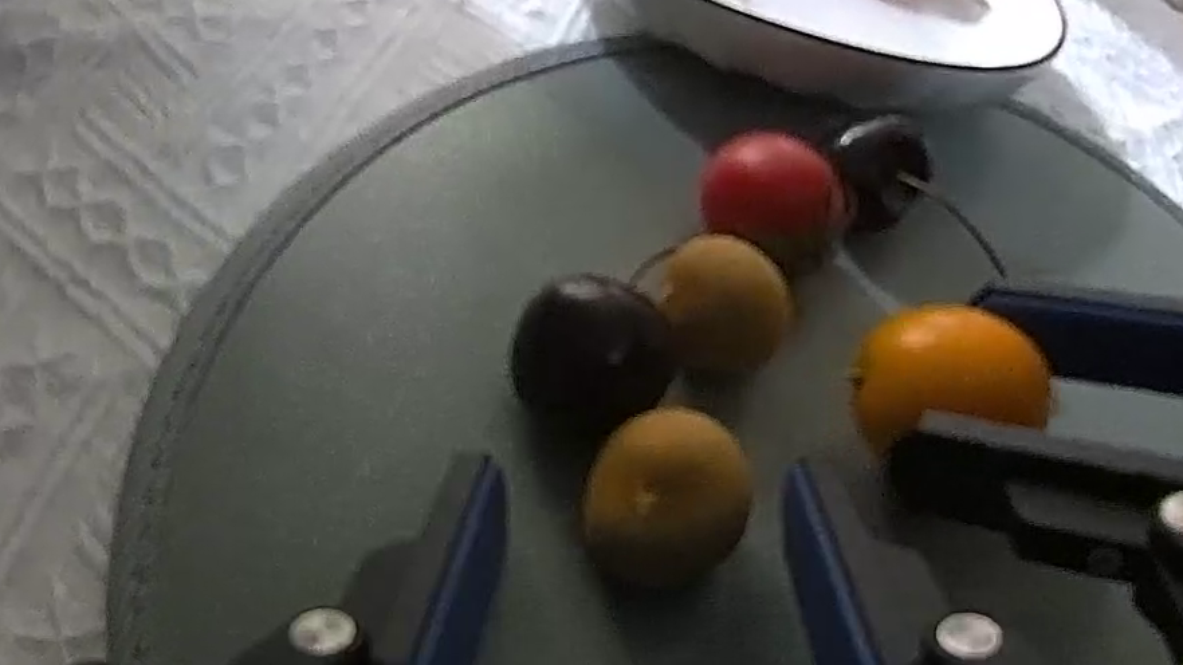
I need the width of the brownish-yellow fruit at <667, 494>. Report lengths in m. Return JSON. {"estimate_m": 0.025}
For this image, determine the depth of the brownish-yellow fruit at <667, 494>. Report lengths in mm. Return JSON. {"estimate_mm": 116}
